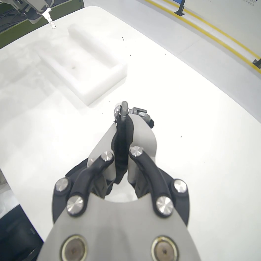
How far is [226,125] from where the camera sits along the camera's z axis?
1.099ft

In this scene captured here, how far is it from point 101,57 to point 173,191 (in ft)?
1.289

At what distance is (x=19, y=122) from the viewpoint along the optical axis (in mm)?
279

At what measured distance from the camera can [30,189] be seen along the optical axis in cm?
23.9

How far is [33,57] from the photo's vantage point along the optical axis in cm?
34.6

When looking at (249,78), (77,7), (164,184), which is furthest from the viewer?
(249,78)

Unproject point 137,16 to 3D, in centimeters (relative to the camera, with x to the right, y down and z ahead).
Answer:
(12.0, -185.5, 177.9)

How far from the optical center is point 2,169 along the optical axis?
241 millimetres

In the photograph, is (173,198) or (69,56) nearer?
(173,198)

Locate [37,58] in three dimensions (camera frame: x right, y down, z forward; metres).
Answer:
(-0.309, -0.240, 0.346)

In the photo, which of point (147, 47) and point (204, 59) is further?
point (204, 59)

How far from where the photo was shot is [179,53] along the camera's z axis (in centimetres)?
156.8

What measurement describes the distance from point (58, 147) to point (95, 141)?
89 mm

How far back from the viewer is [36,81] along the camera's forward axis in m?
0.320

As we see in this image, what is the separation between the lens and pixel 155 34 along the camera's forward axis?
1.660m

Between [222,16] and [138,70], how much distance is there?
2.339m

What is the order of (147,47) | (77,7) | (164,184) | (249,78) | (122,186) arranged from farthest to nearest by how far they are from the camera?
(249,78) → (77,7) → (147,47) → (122,186) → (164,184)

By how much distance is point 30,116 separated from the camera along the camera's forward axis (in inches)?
11.29

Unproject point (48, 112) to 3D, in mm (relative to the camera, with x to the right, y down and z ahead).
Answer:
(-219, -49, 296)

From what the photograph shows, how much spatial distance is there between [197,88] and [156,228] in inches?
15.94

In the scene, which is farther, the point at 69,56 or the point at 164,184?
the point at 69,56

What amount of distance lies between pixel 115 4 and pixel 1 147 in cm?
275.4

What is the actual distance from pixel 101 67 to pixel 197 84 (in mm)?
302
